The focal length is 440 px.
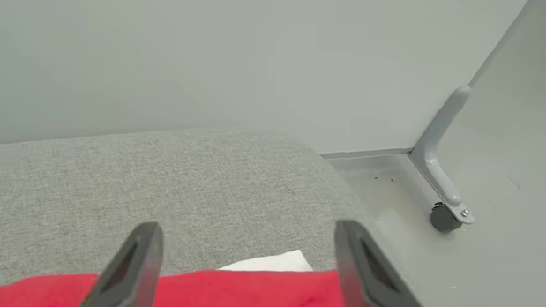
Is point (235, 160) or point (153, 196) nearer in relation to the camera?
point (153, 196)

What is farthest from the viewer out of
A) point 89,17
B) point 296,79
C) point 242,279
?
point 296,79

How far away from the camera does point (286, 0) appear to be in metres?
0.647

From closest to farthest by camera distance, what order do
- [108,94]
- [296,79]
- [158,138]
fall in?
1. [158,138]
2. [108,94]
3. [296,79]

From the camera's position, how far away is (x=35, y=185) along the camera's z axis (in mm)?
281

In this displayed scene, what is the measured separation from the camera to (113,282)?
0.273 feet

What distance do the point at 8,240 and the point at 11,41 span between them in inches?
14.40

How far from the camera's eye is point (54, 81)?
0.571m

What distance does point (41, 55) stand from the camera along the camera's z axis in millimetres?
538

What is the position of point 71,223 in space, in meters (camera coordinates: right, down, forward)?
(-0.129, 0.045, 0.264)

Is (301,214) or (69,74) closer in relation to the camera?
(301,214)

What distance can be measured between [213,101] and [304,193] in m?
0.402

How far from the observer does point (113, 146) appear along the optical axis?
1.106ft

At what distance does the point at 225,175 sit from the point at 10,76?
1.245 ft

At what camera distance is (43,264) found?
0.236 m

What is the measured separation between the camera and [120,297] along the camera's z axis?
3.08 inches

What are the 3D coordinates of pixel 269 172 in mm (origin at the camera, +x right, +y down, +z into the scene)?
(-4, 16, 360)

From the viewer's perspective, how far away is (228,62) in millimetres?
674

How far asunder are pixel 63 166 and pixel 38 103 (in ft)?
1.109

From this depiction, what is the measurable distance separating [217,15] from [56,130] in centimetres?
28.8

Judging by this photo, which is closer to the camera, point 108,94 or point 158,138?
point 158,138

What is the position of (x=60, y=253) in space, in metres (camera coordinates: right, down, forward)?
(-0.128, 0.060, 0.245)
